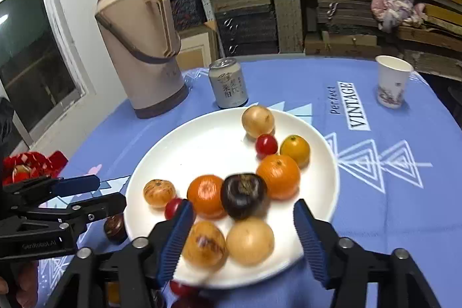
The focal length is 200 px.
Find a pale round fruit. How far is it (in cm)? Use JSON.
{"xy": [250, 241], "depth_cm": 15.8}
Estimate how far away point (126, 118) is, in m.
0.485
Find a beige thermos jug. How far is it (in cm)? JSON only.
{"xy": [134, 14], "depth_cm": 30.6}
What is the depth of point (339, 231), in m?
0.179
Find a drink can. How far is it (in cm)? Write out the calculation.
Pixel: (226, 77)
Endpoints: (212, 87), (243, 79)
Apparent size = sqrt((243 - 212)^2 + (87 - 79)^2) = 32 px
Real size ≈ 6.1 cm
Distance from the camera = focal length * real size / apparent size = 200 * 6.1 / 32 = 38.1 cm
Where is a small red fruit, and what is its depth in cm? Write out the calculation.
Pixel: (266, 146)
Endpoints: (255, 149), (276, 141)
Apparent size = sqrt((276 - 255)^2 + (149 - 141)^2) = 22 px
Real size ≈ 2.7 cm
Distance from the camera = focal length * real size / apparent size = 200 * 2.7 / 22 = 24.5 cm
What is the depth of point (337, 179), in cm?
18.6
